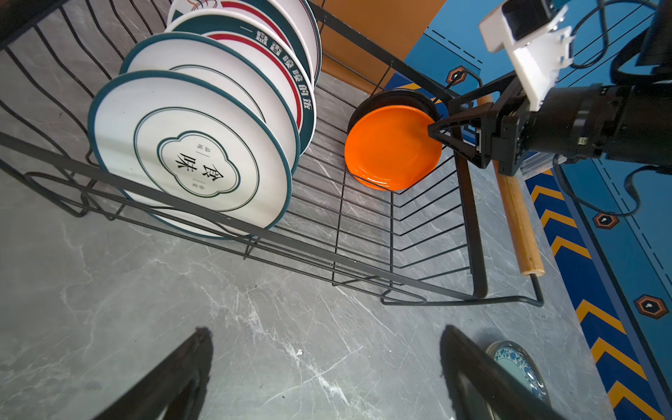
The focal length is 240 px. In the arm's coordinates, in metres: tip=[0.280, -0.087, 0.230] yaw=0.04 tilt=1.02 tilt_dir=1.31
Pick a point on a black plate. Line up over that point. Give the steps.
Black plate: at (397, 97)
Going straight down, the gripper lands at: (242, 340)
Offset right in the image ≈ 0.154 m
Offset up in the image ≈ 0.295 m
Image right, in the arm's axes = (cos(yaw), sin(yaw)) = (cos(0.04), sin(0.04)) = (0.999, 0.040)
Image up, in the arm's axes = (-sin(yaw), cos(yaw)) = (-0.040, 0.999)
Move = offset right · image right + offset up · image up = 0.154 · (0.999, 0.040) + 0.295 · (-0.040, 0.999) = (0.142, 0.301) m
Target = tip + move = (0.280, -0.087) + (0.142, 0.301) = (0.422, 0.214) m
Distance to move = √(0.142² + 0.301²) = 0.333 m
Already lined up (within 0.02 m)? 0.333 ≥ 0.02, so no
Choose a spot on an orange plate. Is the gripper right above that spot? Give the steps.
Orange plate: at (393, 153)
Going straight down, the gripper lands at: (242, 340)
Offset right in the image ≈ 0.188 m
Offset up in the image ≈ 0.254 m
Image right, in the arm's axes = (cos(yaw), sin(yaw)) = (cos(0.04), sin(0.04)) = (0.999, 0.040)
Image up, in the arm's axes = (-sin(yaw), cos(yaw)) = (-0.040, 0.999)
Move = offset right · image right + offset up · image up = 0.188 · (0.999, 0.040) + 0.254 · (-0.040, 0.999) = (0.178, 0.261) m
Target = tip + move = (0.280, -0.087) + (0.178, 0.261) = (0.458, 0.174) m
Distance to move = √(0.178² + 0.261²) = 0.316 m
Lined up (within 0.02 m)? 0.316 ≥ 0.02, so no
